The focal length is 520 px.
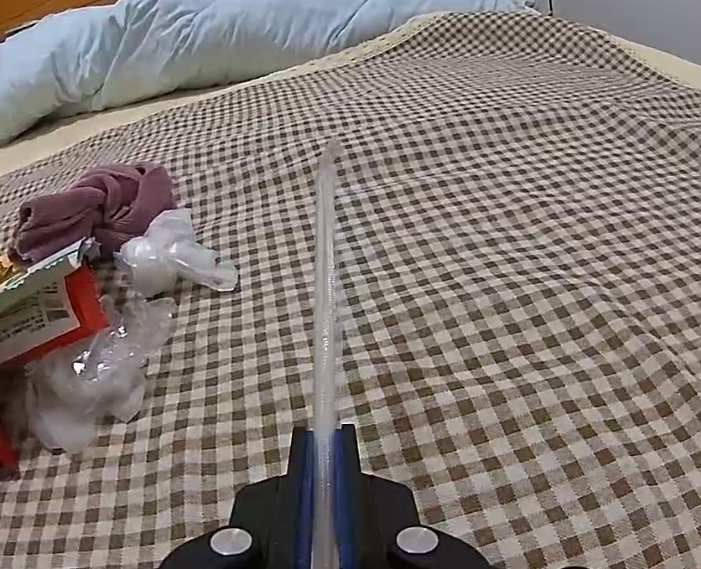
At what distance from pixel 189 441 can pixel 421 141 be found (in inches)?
12.48

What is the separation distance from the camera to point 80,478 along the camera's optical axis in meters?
0.184

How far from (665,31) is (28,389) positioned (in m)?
1.512

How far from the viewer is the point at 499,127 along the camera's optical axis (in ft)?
1.382

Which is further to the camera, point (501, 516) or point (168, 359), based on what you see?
point (168, 359)

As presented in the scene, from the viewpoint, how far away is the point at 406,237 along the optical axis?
315 millimetres

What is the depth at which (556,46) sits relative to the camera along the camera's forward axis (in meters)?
0.642

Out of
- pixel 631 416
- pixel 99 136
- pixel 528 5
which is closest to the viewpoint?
pixel 631 416

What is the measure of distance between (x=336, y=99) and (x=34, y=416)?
20.59 inches

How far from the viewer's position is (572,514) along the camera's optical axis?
5.84 inches

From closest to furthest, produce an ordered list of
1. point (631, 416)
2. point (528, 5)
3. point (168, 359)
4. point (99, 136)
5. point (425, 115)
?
point (631, 416) → point (168, 359) → point (425, 115) → point (99, 136) → point (528, 5)

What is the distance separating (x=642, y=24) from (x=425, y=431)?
148.4cm

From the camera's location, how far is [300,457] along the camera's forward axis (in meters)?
0.104

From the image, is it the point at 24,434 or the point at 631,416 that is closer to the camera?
the point at 631,416

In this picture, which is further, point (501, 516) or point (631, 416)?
point (631, 416)

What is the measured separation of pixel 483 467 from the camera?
6.73 inches

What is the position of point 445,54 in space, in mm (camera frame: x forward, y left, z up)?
(735, -149, 356)

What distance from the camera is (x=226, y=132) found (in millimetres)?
585

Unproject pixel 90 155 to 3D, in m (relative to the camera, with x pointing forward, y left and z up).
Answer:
(0.654, 0.366, 0.188)

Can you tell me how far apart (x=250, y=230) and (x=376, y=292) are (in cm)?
12.8

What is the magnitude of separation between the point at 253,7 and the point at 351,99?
1.215 ft

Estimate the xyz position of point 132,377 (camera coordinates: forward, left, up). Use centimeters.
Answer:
(21.9, 10.0, -4.2)

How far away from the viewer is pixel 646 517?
14.0cm
